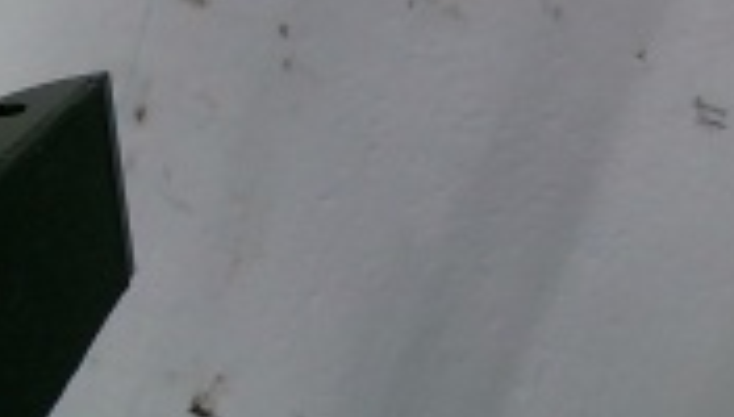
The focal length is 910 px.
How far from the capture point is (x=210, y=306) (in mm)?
236

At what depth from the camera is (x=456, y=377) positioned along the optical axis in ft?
0.750

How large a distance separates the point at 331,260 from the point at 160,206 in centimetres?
4.5

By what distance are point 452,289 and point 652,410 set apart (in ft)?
0.186

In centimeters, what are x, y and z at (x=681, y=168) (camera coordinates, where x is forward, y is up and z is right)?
(20.9, 0.9, 7.5)

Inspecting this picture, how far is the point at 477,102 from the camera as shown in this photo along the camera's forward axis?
214 millimetres

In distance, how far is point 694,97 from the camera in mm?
205

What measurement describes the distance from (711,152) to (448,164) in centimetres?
6.2

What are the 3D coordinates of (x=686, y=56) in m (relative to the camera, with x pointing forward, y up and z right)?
(0.204, 0.035, 0.075)

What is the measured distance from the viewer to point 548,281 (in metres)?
0.220

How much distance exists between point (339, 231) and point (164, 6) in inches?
2.75

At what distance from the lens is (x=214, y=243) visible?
23.2cm

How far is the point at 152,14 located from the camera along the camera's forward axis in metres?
0.223

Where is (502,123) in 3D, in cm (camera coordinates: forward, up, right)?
(21.4, 2.1, 3.3)

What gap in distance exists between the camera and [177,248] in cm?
23.4

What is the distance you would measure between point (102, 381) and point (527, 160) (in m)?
0.122

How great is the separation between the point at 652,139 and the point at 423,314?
0.230 feet

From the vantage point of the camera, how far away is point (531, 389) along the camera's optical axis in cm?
22.6
